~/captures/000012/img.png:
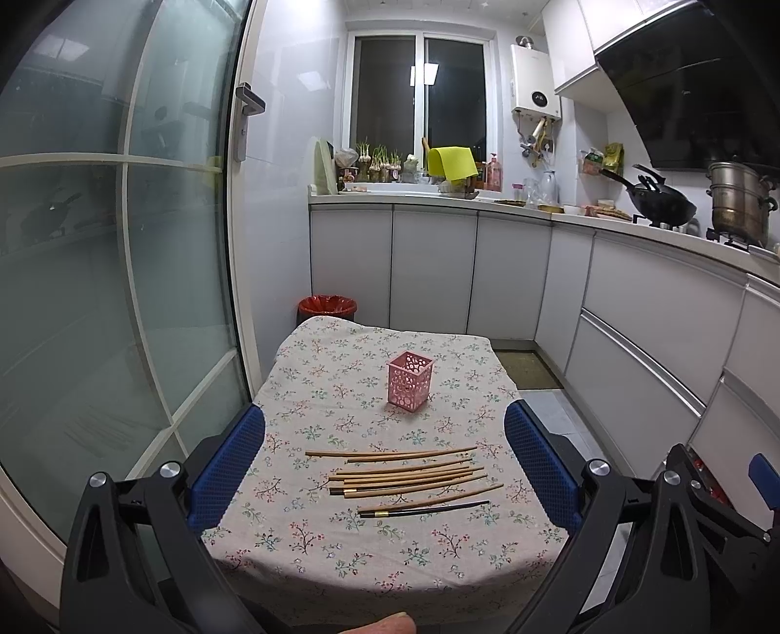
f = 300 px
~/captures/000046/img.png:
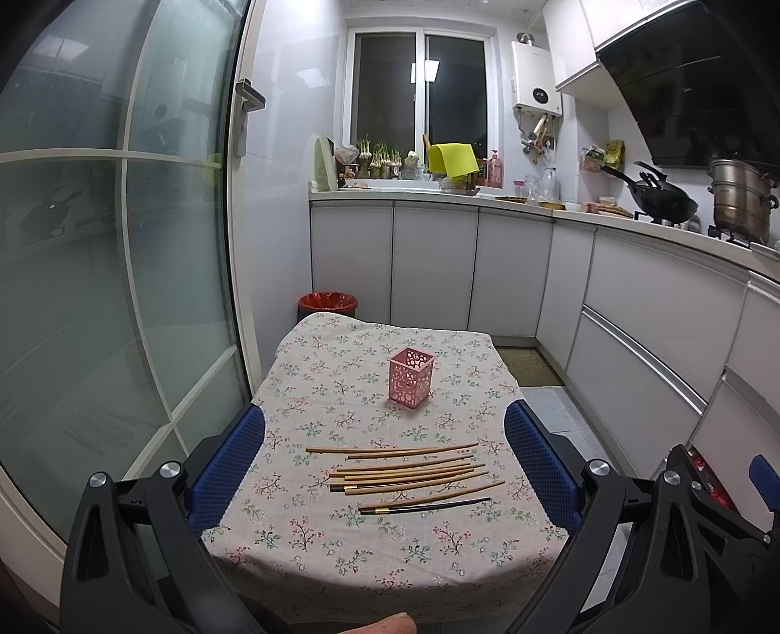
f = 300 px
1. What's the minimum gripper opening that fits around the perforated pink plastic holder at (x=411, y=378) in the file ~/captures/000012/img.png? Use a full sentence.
To fit around the perforated pink plastic holder at (x=411, y=378) in the file ~/captures/000012/img.png, the fingers should spread 9.3 centimeters.
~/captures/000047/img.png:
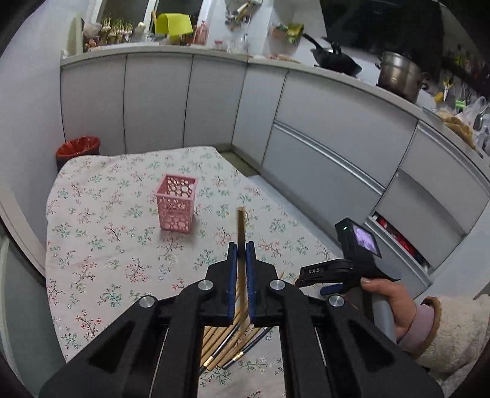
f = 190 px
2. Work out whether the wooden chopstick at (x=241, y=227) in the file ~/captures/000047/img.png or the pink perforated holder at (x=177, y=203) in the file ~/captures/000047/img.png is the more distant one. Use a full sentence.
Between the wooden chopstick at (x=241, y=227) in the file ~/captures/000047/img.png and the pink perforated holder at (x=177, y=203) in the file ~/captures/000047/img.png, the more distant from the lens is the pink perforated holder.
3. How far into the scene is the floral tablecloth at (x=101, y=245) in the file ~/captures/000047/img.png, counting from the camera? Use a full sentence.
The estimated depth of the floral tablecloth at (x=101, y=245) in the file ~/captures/000047/img.png from the camera is 31.2 centimeters.
